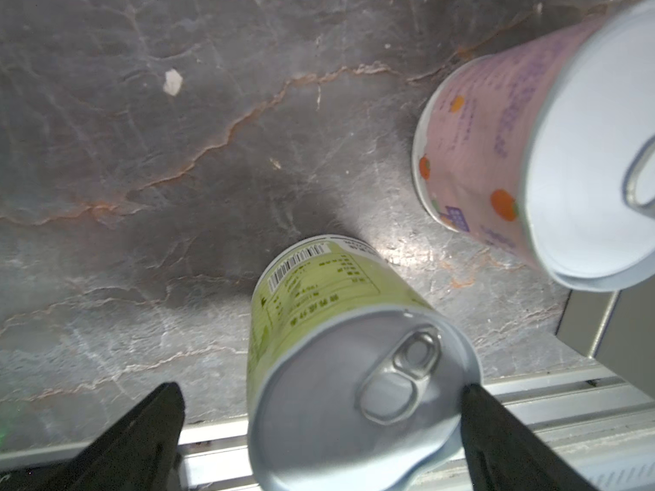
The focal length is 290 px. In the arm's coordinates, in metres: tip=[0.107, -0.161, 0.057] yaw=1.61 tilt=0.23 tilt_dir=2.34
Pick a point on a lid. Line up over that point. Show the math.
Lid: pixel (626, 173)
Where the gripper would land: (315, 403)
Gap right in the picture ~ 0.090 m
Gap up in the picture ~ 0.069 m
Picture right, in the arm's axes = (cos(yaw), sin(yaw)) = (cos(1.61), sin(1.61)) = (-0.039, 0.999)
Picture up, in the arm's axes = (-sin(yaw), cos(yaw)) = (-0.999, -0.039)
Move = gap right * picture right + gap up * picture up = 0.090 * (-0.039, 0.999) + 0.069 * (-0.999, -0.039) = (-0.072, 0.087) m
New position = tip + move = (0.107, -0.161) + (-0.072, 0.087) = (0.035, -0.074) m
Length of the move = sqrt((-0.072)**2 + 0.087**2) = 0.113 m
Lined up before the move (within 0.02 m)? 0.113 >= 0.02, so no
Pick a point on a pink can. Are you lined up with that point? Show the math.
Pink can: pixel (569, 144)
Where the gripper would land: (315, 403)
Gap right in the picture ~ 0.067 m
Gap up in the picture ~ 0.075 m
Picture right, in the arm's axes = (cos(yaw), sin(yaw)) = (cos(1.61), sin(1.61)) = (-0.039, 0.999)
Picture up, in the arm's axes = (-sin(yaw), cos(yaw)) = (-0.999, -0.039)
Move = gap right * picture right + gap up * picture up = 0.067 * (-0.039, 0.999) + 0.075 * (-0.999, -0.039) = (-0.078, 0.064) m
New position = tip + move = (0.107, -0.161) + (-0.078, 0.064) = (0.029, -0.097) m
Length of the move = sqrt((-0.078)**2 + 0.064**2) = 0.101 m
Lined up (within 0.02 m)? 0.101 >= 0.02, so no
